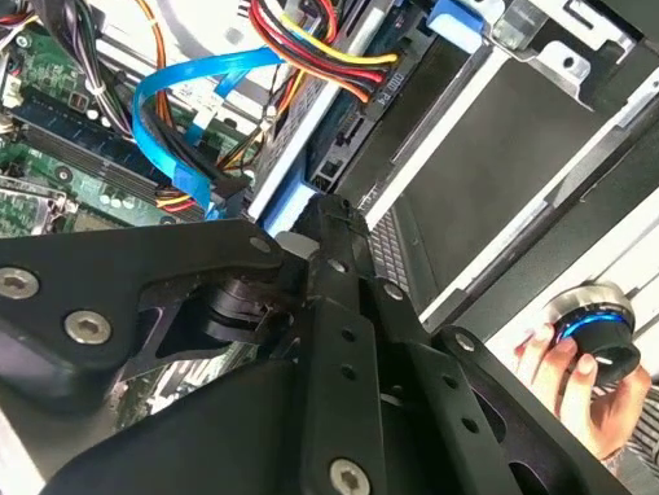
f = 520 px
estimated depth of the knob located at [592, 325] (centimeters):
40.3
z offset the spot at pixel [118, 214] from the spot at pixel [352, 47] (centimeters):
18.1
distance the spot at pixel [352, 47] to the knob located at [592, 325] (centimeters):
32.8
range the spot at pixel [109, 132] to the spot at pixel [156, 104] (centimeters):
5.3
